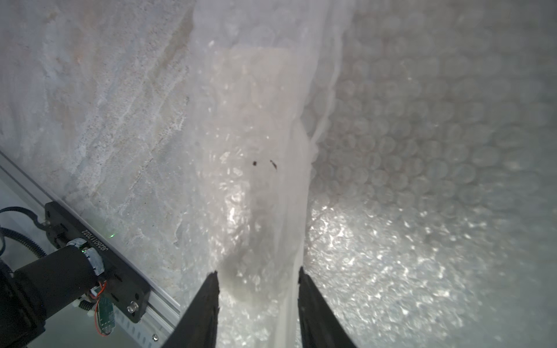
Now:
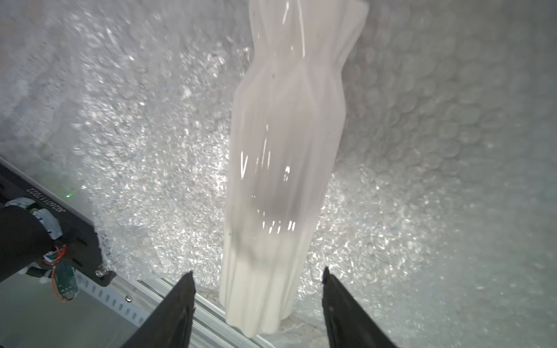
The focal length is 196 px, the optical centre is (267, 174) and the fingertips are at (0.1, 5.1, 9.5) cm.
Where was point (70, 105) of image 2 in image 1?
[112, 161]
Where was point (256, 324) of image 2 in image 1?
out of view
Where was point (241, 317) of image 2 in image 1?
out of view
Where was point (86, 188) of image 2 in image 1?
[123, 229]
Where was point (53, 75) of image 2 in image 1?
[101, 139]
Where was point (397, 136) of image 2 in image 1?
[398, 164]
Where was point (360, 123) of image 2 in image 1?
[353, 153]
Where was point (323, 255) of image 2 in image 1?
[338, 300]
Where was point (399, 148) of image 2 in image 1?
[403, 176]
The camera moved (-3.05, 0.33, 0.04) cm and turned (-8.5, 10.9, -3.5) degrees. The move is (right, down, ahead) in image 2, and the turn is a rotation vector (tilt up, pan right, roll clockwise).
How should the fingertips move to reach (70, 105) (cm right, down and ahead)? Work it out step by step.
Same point in image 1: (112, 161)
Lens distortion: small
With the camera's turn undone = (112, 161) rotated by (8.5, -10.9, 3.5) degrees = (36, 112)
Disparity in x = 36 - 70 = -34 px
Pixels from centre = 36 - 267 = -231 px
Depth = (focal length * move right - pixels from centre * move ahead) / disparity = (196 * (-3.05) - (-231) * 0.04) / (-34) = (-597.8 - (-9.24)) / (-34) = -588.56 / (-34) = 17.3 cm
Right of the camera ~ -17.5 cm
Down from the camera ~ -5.7 cm
Offset = (right, down, depth) - fingertips = (-17.5, -5.7, 17.3) - (0.1, 5.1, 9.5) = (-17.6, -10.8, 7.8) cm
Is that point where the fingertips would close? no
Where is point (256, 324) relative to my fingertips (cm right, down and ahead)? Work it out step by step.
Same point in image 1: out of view, so can't triangulate
Estimated depth ~ 13.2 cm
Right of the camera ~ -0.8 cm
Down from the camera ~ 9.5 cm
Offset = (right, down, depth) - fingertips = (-0.8, 9.5, 13.2) - (0.1, 5.1, 9.5) = (-0.9, 4.4, 3.7) cm
Is that point where the fingertips would close? no
